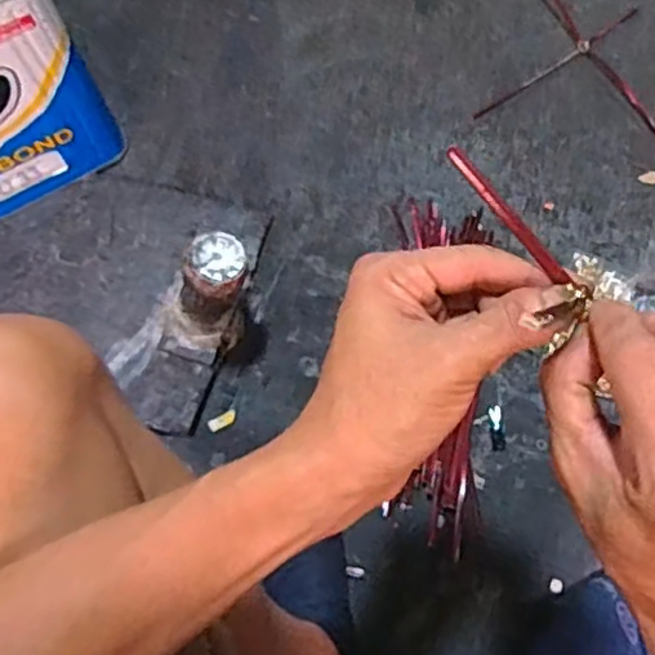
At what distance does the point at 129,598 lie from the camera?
0.306 m

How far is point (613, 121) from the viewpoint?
78.1 cm

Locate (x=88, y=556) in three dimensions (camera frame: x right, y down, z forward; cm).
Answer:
(-8.8, 8.3, 31.1)

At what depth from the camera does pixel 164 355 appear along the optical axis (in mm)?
754

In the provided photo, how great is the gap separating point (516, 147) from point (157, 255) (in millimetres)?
408

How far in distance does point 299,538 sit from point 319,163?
58.4cm

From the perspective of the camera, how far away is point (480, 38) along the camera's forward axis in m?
0.822

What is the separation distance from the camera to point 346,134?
83.1cm

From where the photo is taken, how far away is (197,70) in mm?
841

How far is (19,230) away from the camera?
802mm

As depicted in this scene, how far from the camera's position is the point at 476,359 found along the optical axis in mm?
279

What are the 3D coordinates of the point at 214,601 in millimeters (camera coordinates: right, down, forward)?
(-41, 101, 311)

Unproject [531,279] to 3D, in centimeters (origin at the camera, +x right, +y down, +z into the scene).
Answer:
(8.7, -2.2, 30.0)

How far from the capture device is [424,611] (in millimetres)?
695

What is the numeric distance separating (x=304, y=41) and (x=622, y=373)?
2.333 feet
